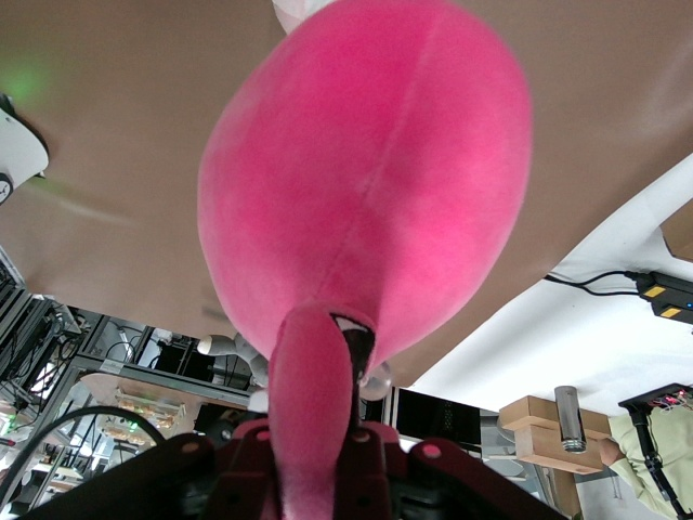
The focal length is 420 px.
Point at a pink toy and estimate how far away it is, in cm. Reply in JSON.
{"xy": [364, 168], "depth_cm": 16.0}
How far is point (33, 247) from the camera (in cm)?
101.0
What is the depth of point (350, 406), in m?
0.118
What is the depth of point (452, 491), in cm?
10.0
